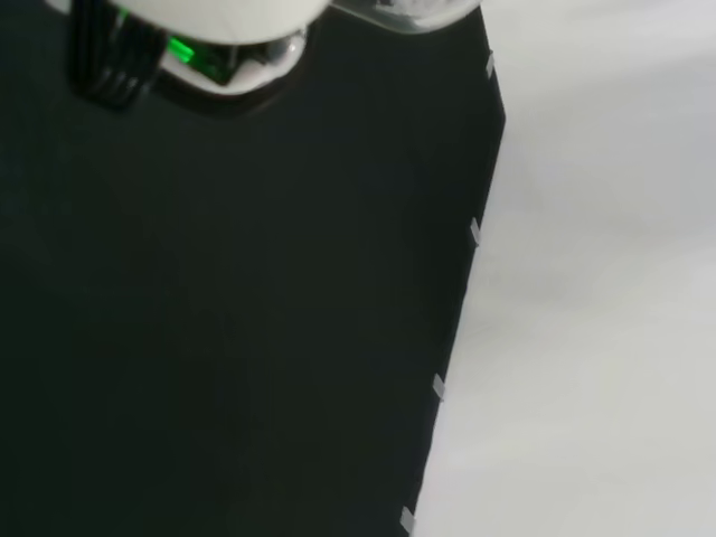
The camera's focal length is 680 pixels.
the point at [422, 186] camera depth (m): 0.804
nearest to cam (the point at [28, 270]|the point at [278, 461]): point at [28, 270]
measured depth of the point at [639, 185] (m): 0.925
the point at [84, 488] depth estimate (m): 0.362
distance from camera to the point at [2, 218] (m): 0.318
